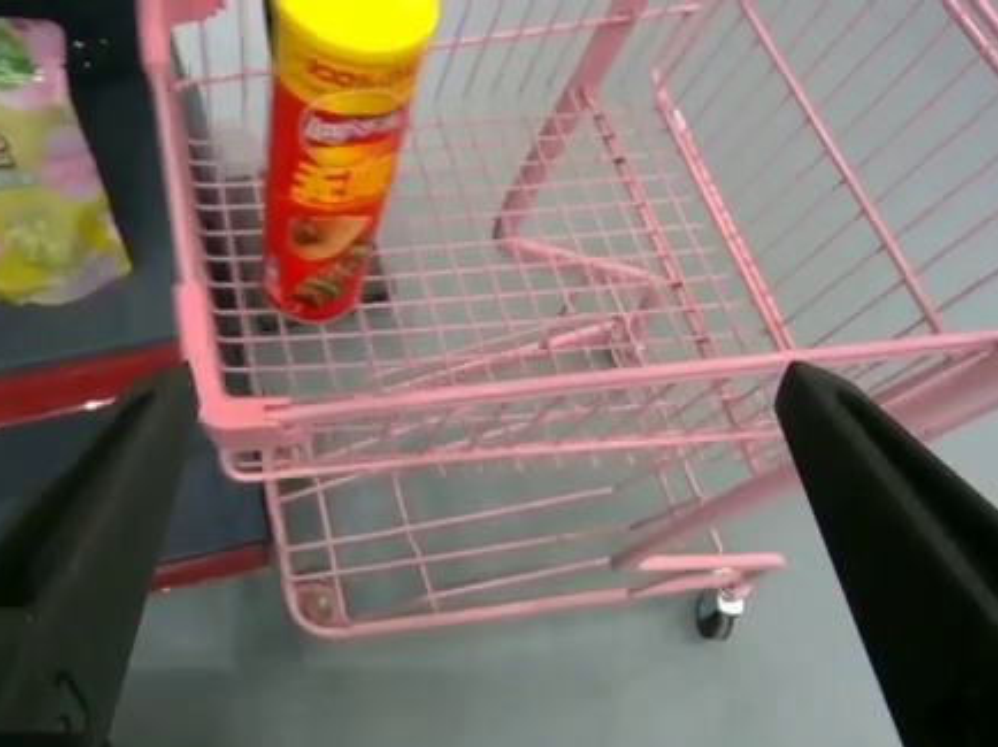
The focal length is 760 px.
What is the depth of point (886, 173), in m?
1.45
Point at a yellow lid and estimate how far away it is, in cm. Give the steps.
Position in the image: (373, 33)
Opposite edges: (295, 32), (433, 32)
Span in the image = 433 - 295 = 138 px
Actual span ~ 5.6 cm
Depth = focal length * actual span / span in the image = 760 * 5.6 / 138 = 30.8 cm
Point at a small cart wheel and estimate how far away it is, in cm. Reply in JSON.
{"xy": [711, 619], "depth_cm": 99.6}
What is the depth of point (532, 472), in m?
1.09
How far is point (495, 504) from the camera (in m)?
1.06
